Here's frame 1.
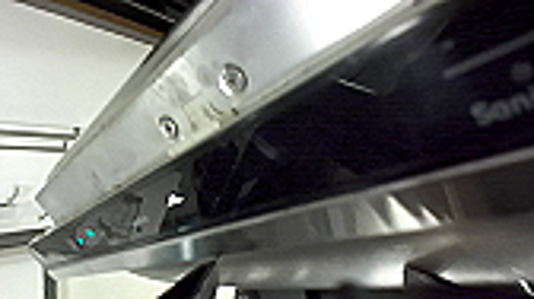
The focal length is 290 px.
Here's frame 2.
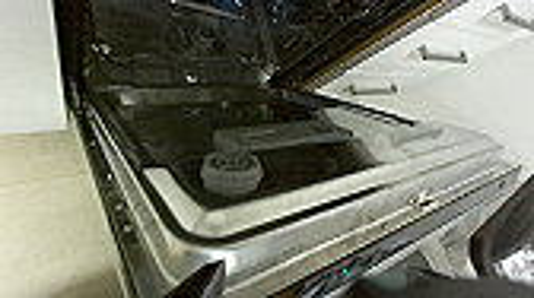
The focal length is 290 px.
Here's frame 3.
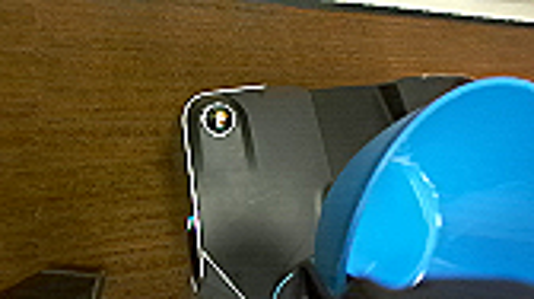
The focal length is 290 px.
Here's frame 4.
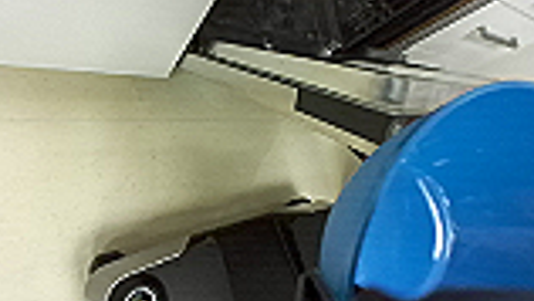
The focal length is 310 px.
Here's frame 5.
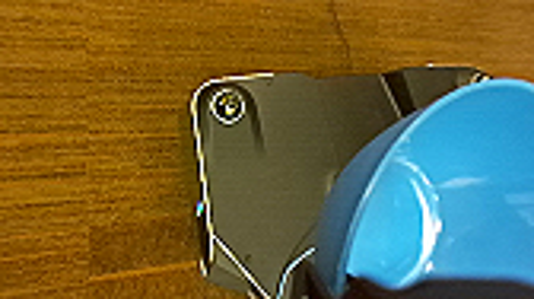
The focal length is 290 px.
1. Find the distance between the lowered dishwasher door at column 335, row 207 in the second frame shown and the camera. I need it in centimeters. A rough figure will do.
25 cm
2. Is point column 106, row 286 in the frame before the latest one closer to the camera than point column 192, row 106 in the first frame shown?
nope
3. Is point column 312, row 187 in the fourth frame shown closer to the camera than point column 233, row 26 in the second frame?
nope
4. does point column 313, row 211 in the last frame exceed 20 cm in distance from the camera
yep
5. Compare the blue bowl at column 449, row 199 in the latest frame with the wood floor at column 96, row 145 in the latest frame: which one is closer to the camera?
the blue bowl
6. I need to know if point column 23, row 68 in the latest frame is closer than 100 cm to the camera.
yep
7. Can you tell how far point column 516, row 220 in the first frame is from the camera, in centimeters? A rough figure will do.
9 cm
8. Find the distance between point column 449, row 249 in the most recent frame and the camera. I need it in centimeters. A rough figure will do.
17 cm
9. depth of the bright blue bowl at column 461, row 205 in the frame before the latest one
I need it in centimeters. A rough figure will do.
19 cm
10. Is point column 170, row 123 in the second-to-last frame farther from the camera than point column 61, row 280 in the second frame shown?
yep
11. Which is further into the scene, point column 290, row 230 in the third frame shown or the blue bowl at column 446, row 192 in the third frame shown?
point column 290, row 230 in the third frame shown
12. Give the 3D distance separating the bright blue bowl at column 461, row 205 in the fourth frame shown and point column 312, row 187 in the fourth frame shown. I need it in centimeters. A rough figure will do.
99 cm
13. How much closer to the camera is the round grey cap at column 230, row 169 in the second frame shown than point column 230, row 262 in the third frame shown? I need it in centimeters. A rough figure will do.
19 cm
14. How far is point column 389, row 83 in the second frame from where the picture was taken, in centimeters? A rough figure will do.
95 cm
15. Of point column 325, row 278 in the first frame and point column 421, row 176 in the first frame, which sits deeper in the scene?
point column 325, row 278 in the first frame
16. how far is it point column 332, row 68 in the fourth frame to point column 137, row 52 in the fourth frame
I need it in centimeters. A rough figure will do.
53 cm
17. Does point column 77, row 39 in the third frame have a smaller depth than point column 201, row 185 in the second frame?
nope
